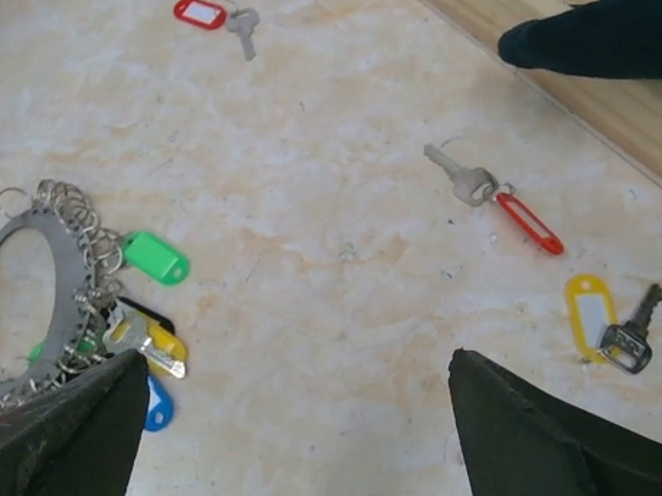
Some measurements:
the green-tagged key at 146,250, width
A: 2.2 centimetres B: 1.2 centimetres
A
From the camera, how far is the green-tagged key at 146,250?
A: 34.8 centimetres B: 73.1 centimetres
A
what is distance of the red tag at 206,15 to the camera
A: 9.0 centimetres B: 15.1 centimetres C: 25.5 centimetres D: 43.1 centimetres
D
